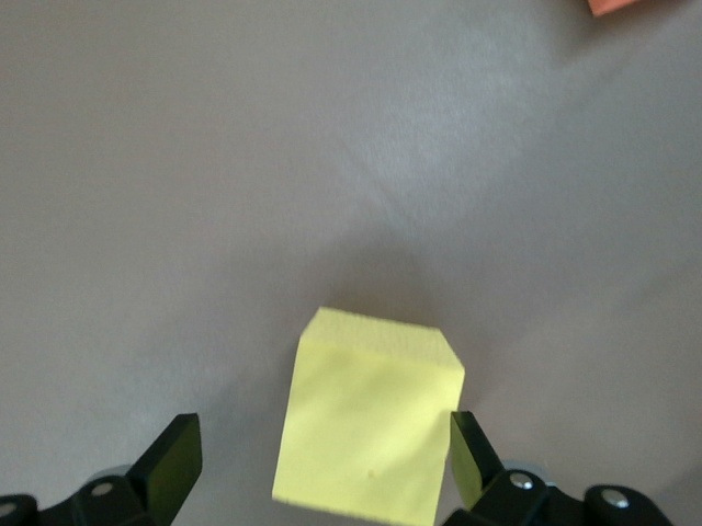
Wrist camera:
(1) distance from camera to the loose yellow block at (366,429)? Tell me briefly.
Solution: It's roughly 15.4 cm from the lens.
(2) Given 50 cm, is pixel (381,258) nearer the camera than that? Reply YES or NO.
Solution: YES
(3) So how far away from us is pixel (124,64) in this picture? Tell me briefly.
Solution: 20.7 cm or so.
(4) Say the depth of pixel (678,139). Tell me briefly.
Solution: 19.7 cm or so.
